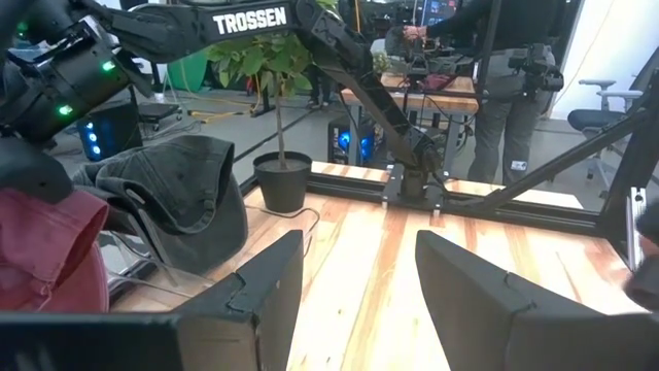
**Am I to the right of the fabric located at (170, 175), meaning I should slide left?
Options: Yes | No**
Yes

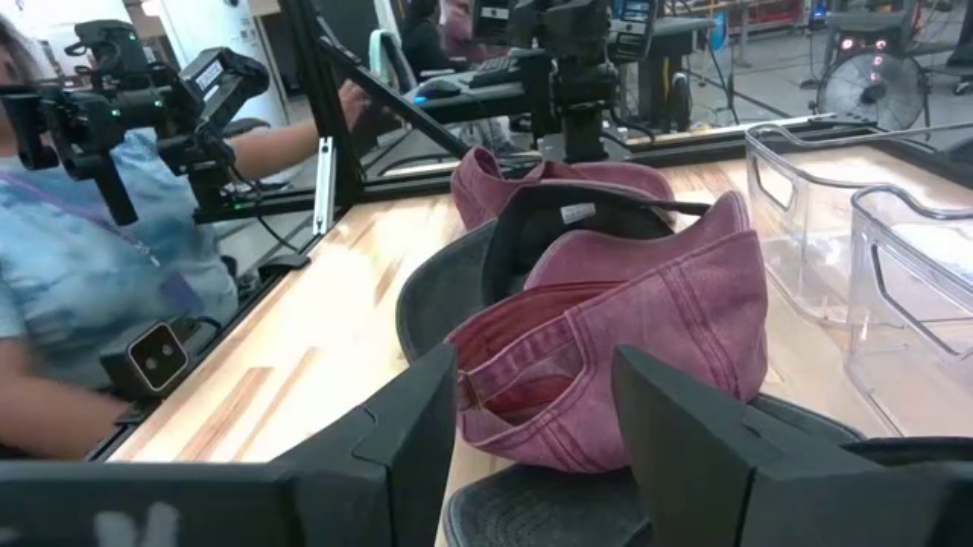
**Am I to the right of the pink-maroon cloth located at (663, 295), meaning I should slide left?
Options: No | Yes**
No

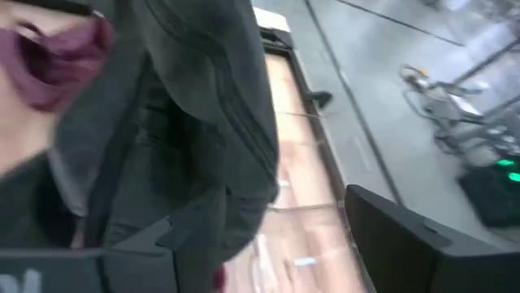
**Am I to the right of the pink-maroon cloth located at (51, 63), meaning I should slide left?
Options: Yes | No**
Yes

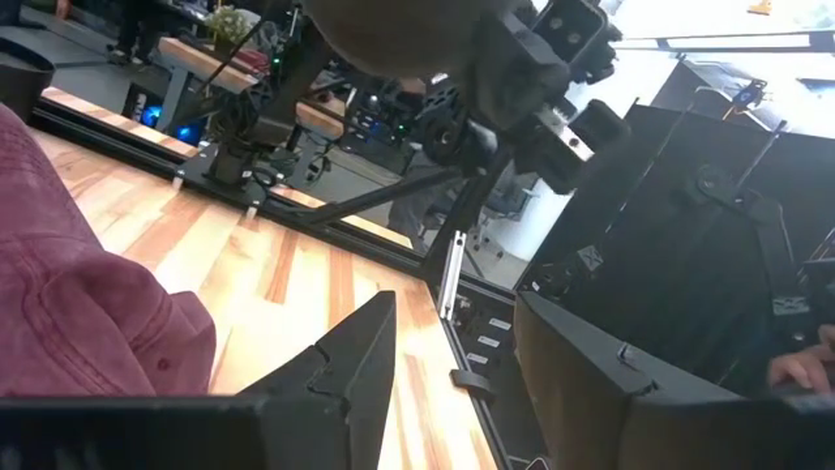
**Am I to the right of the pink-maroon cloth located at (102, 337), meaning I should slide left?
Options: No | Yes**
Yes

